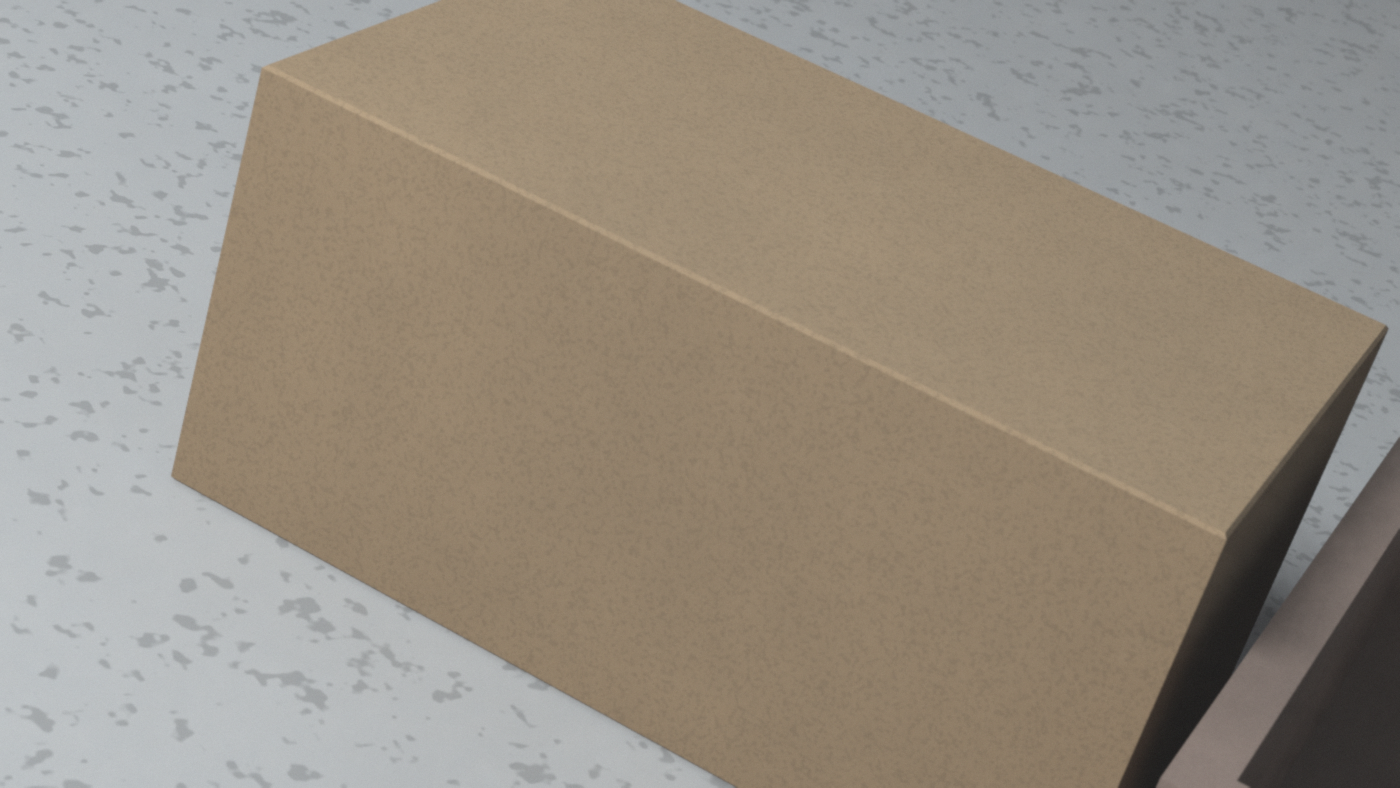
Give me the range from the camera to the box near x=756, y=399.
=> roughly 50.9 cm
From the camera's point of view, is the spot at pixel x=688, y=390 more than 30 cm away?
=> yes
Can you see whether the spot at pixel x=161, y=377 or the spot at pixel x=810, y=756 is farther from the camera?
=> the spot at pixel x=161, y=377
